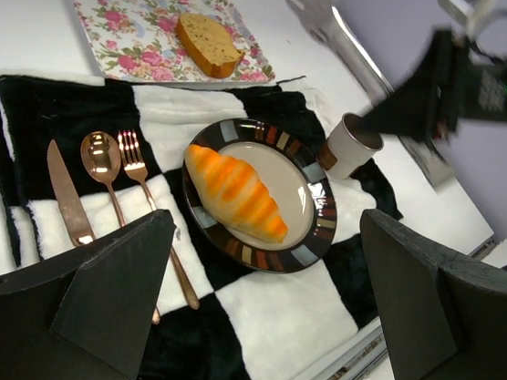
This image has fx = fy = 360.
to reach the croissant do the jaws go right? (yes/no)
No.
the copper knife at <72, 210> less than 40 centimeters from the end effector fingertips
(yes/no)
Yes.
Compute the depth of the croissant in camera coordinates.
38.8 centimeters.
